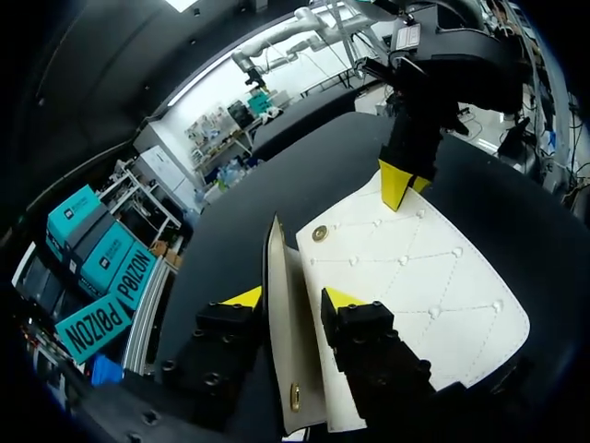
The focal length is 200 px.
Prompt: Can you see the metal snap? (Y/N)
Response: Y

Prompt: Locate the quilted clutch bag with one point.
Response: (x=414, y=276)

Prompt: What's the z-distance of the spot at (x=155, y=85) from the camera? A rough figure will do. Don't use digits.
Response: Three thousand eight millimetres

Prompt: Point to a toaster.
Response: No toaster in view

